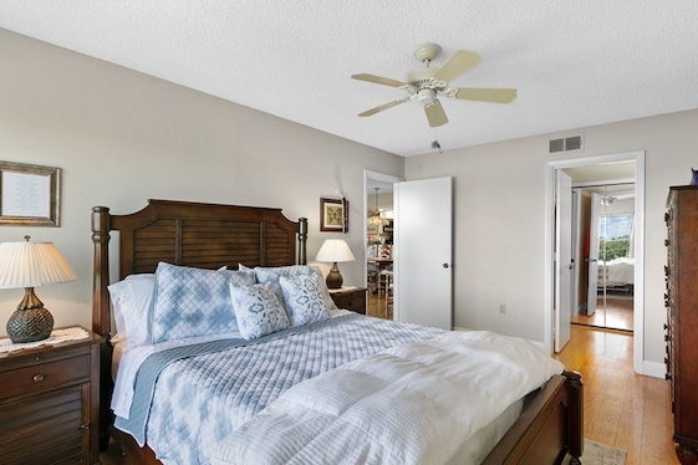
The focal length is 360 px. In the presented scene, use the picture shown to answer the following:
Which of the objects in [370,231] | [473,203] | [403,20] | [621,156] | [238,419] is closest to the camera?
[238,419]

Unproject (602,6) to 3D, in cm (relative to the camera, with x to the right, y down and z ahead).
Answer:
(130, -115, 187)

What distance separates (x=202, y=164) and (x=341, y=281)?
173 centimetres

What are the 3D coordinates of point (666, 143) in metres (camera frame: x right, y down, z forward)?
(3.00, -0.84, 3.42)

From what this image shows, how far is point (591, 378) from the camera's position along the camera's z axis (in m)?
3.38

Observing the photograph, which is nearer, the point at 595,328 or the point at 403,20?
the point at 403,20

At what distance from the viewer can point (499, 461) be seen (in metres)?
1.11

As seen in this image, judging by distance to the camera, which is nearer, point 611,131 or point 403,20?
point 403,20

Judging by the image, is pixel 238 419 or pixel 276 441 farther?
pixel 238 419

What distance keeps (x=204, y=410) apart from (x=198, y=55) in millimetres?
2144

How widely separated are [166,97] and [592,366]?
4717 millimetres

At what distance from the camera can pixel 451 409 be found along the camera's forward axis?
1180 millimetres

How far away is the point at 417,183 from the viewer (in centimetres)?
487

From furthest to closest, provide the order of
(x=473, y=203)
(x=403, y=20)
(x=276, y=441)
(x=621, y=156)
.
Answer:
1. (x=473, y=203)
2. (x=621, y=156)
3. (x=403, y=20)
4. (x=276, y=441)

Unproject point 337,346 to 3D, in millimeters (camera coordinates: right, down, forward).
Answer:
(-62, 638, 2000)

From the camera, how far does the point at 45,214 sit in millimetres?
2216

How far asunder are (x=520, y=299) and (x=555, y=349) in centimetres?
69

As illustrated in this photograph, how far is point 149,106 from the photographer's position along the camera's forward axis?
2.70 meters

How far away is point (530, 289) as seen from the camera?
415cm

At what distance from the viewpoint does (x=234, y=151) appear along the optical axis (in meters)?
3.21

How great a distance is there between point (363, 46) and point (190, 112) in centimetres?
152

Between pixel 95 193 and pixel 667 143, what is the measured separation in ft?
15.9

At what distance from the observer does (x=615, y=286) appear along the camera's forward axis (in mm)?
6036
